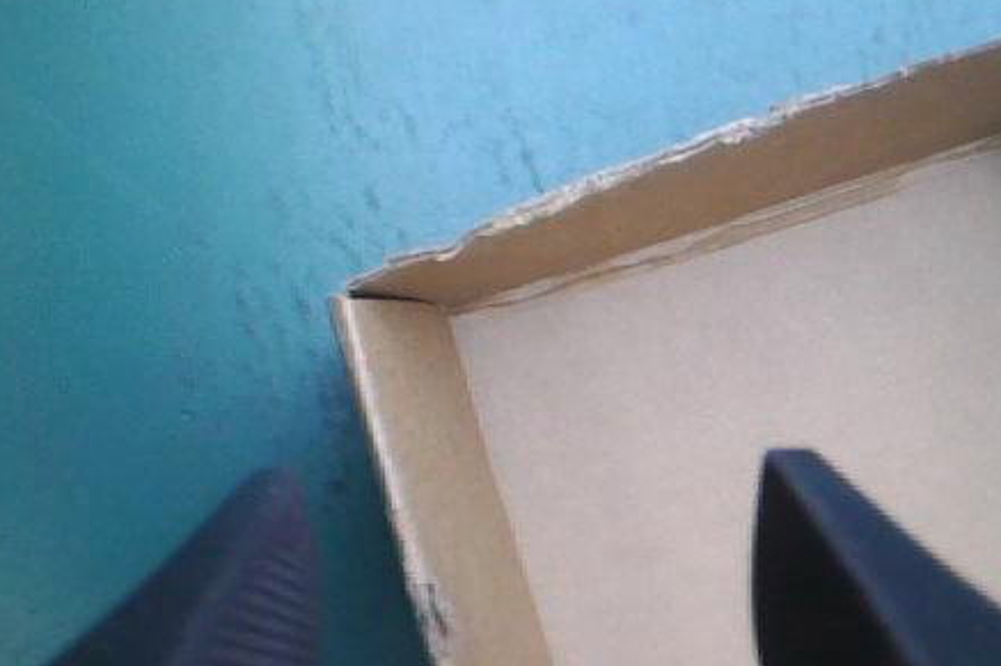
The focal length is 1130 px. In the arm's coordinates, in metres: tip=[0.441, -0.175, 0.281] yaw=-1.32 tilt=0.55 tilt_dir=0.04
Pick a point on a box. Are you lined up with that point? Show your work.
Box: at (912, 273)
Spot straight below the gripper: (447, 488)
Offset right in the image ≈ 0.143 m
Offset up in the image ≈ 0.057 m
Image right, in the arm's axes = (cos(yaw), sin(yaw)) = (cos(-1.32), sin(-1.32)) = (0.248, -0.969)
Image up, in the arm's axes = (-sin(yaw), cos(yaw)) = (0.969, 0.248)
Move = offset right × image right + offset up × image up = 0.143 × (0.248, -0.969) + 0.057 × (0.969, 0.248) = (0.091, -0.124) m
Target = tip + move = (0.441, -0.175) + (0.091, -0.124) = (0.532, -0.299) m
Length of the move = √(0.091² + (-0.124)²) = 0.154 m
Lined up (within 0.02 m)? 0.154 ≥ 0.02, so no
